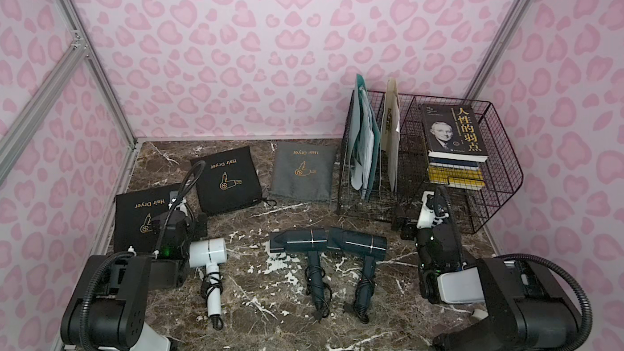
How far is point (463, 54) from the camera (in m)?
1.02
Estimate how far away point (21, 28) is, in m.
0.76
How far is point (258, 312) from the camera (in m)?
0.85
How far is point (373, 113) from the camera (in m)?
0.86
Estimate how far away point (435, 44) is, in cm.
99.6
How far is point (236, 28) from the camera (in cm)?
96.6
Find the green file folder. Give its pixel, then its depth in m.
(365, 163), 0.921 m
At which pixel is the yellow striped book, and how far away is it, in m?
(464, 173), 0.972 m
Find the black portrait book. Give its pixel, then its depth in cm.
(451, 132), 93.5 cm
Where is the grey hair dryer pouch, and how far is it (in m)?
(300, 171), 1.135 m
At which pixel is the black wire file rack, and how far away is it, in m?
(446, 161), 0.888 m
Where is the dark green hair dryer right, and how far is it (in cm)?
(372, 245), 89.3 cm
